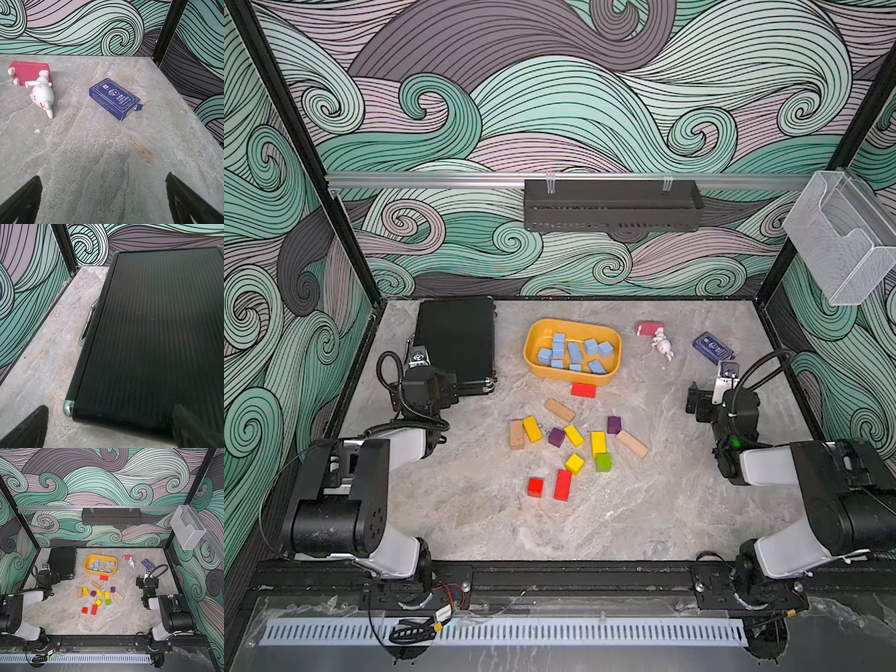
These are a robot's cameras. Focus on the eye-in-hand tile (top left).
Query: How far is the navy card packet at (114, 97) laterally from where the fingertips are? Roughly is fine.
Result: 3 centimetres to the right, more or less.
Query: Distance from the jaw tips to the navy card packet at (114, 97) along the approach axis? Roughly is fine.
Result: Estimated 18 centimetres.
